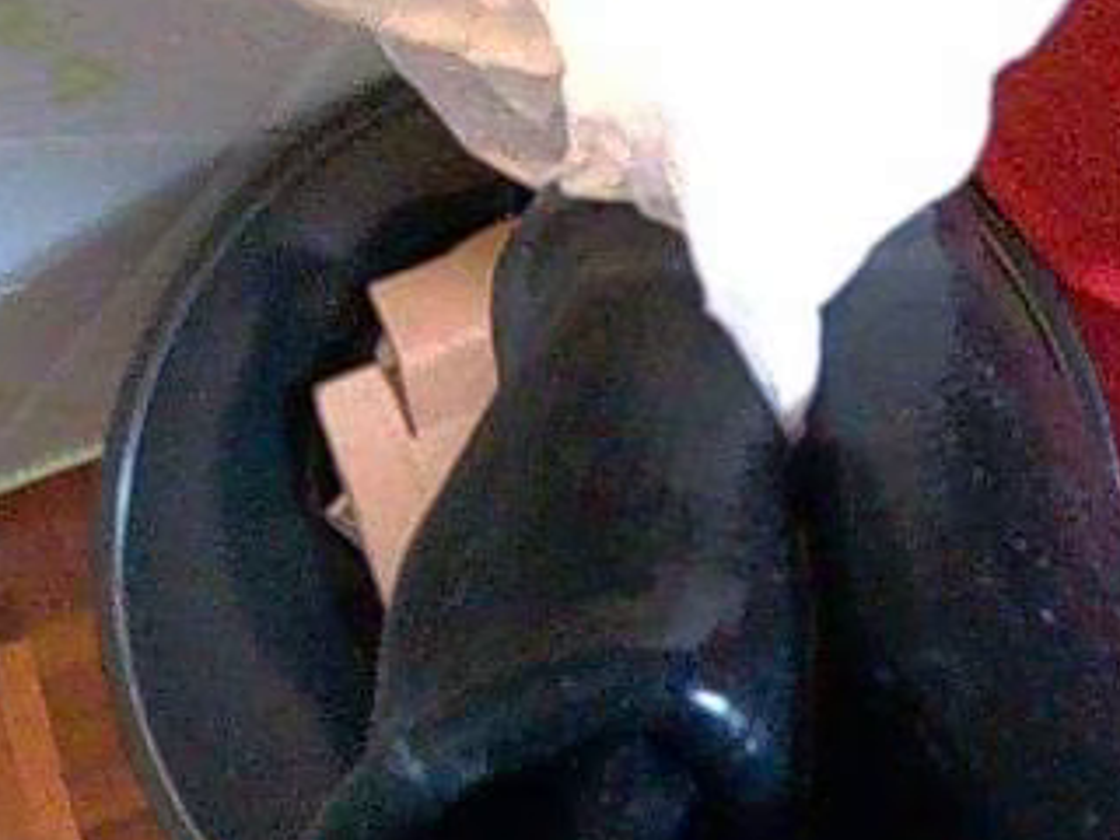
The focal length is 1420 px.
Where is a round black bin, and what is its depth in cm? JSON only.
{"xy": [239, 603], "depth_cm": 48.1}
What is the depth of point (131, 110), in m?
0.391
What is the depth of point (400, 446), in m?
0.502
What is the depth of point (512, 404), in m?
0.064
